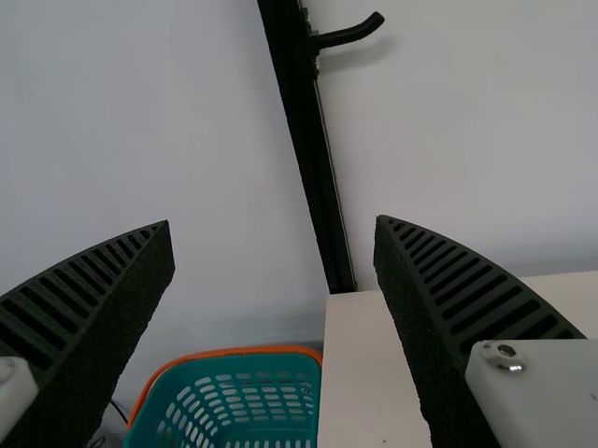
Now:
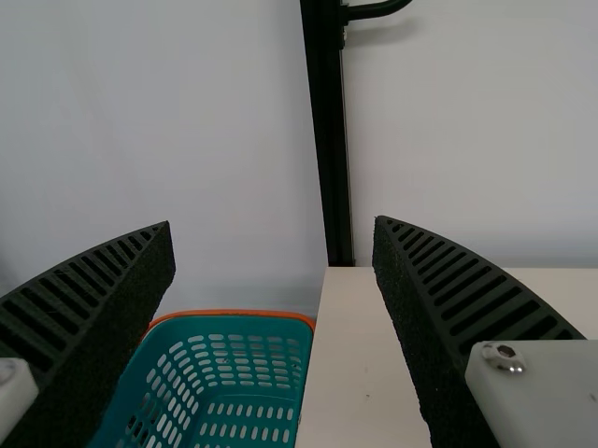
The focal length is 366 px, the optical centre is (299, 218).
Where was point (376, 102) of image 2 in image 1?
[358, 125]
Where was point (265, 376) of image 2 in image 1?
[279, 410]
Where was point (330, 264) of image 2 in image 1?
[331, 292]
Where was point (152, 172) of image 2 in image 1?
[140, 216]
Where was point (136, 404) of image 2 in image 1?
out of view
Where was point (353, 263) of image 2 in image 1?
[354, 287]
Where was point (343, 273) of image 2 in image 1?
[345, 300]
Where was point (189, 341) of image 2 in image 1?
[196, 384]
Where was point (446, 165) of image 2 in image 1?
[437, 180]
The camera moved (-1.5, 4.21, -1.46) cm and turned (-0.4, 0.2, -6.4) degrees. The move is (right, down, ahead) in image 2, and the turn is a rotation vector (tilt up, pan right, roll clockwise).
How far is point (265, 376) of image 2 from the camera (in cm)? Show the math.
In image 1: (279, 410)
Lens distortion: small
Corrected for the turn = (279, 410) rotated by (0.4, -0.2, 6.4) degrees = (257, 403)
Shift in y = 403 - 376 = 27 px
Pixels from centre = 403 - 218 = 185 px
Depth = (focal length * move down - pixels from centre * move ahead) / shift = (366 * 4.21 - 185 * (-1.46)) / 27 = (1540.86 - (-270.1)) / 27 = 1810.96 / 27 = 67.1 cm
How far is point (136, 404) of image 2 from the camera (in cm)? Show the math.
In image 1: out of view, so can't triangulate
Depth ~ 51.9 cm
